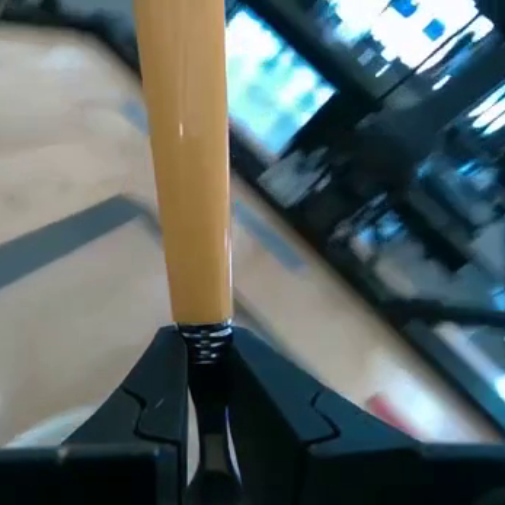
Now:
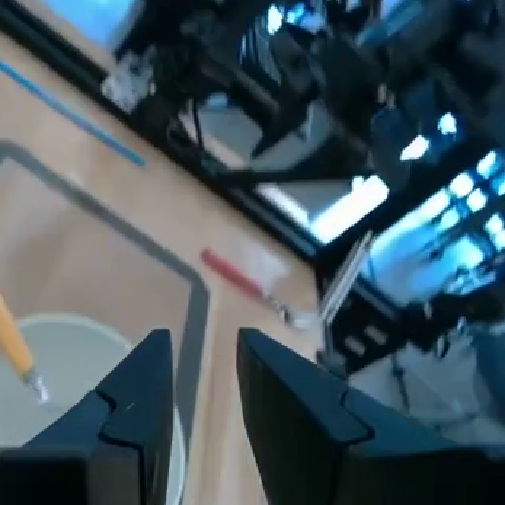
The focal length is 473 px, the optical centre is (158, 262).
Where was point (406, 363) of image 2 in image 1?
out of view
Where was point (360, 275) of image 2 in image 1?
out of view
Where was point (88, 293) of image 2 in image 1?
hidden
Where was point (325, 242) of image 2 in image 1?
out of view
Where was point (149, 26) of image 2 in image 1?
[321, 128]
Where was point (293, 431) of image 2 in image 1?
on the gripper
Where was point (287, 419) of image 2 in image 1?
on the gripper
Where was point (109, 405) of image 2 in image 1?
on the gripper
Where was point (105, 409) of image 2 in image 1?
on the gripper
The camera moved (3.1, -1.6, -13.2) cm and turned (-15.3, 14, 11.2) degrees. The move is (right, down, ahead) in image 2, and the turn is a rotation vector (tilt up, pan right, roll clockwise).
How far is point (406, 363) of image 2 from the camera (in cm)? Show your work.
In image 1: out of view, so can't triangulate
Depth ≈ 280.5 cm
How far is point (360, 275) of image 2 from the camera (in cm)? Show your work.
In image 1: out of view, so can't triangulate
Depth ≈ 83.4 cm
